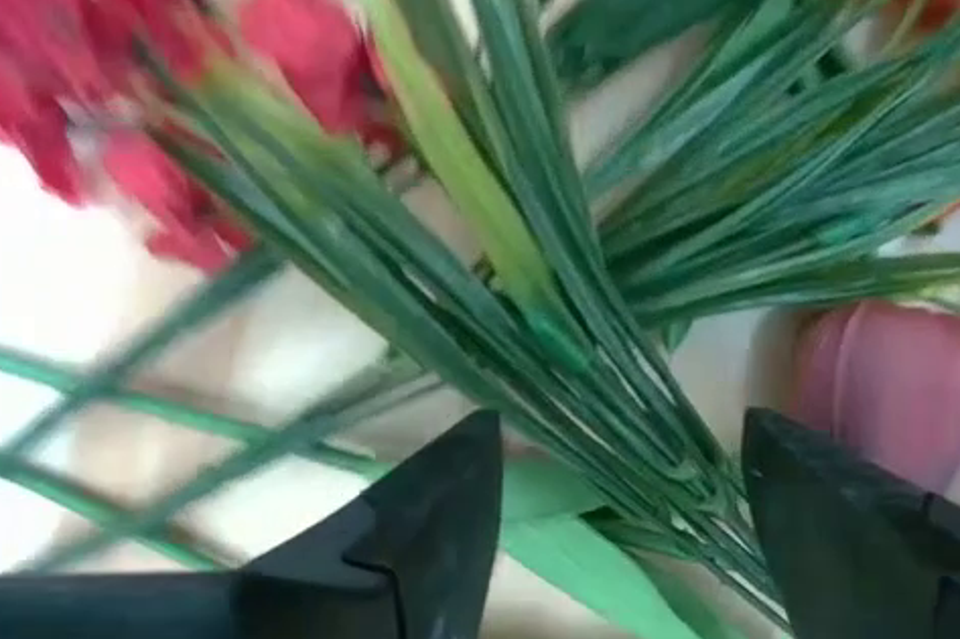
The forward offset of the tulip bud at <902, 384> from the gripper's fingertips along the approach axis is 0.6 in.
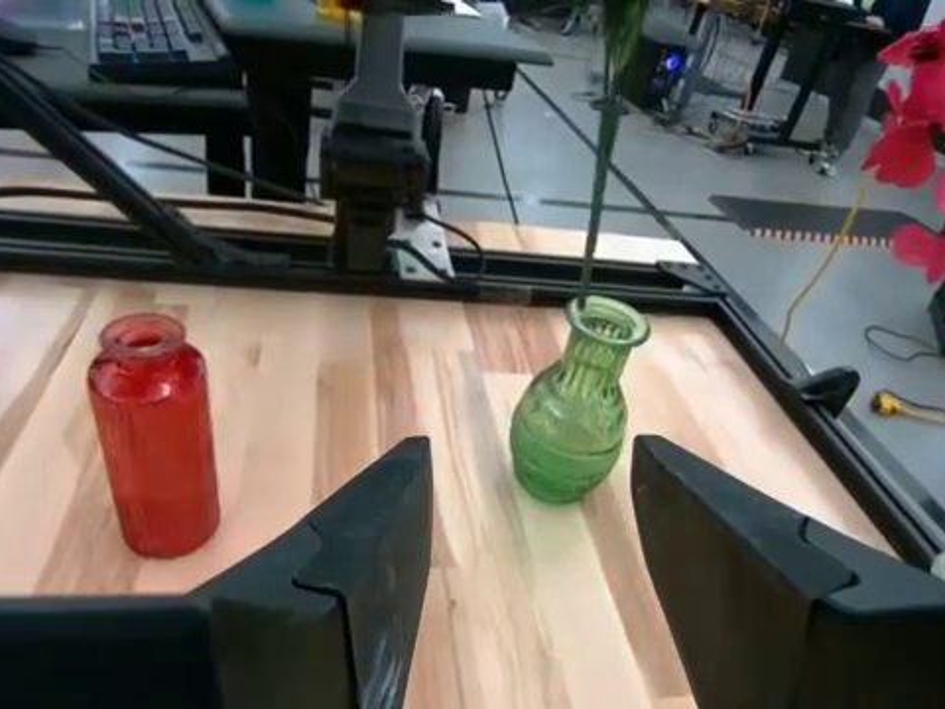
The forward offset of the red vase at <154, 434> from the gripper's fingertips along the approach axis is 6.5 in.
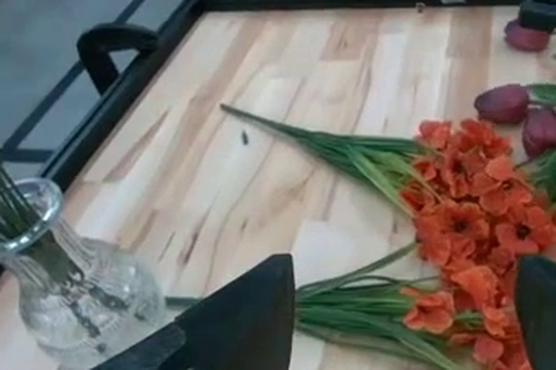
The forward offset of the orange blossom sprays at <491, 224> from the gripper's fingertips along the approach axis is 8.3 in.
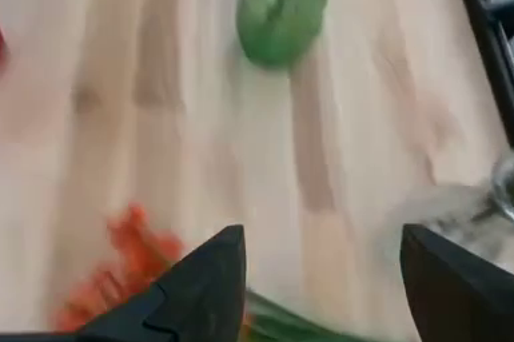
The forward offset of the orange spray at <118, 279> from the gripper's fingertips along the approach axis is 5.6 in.
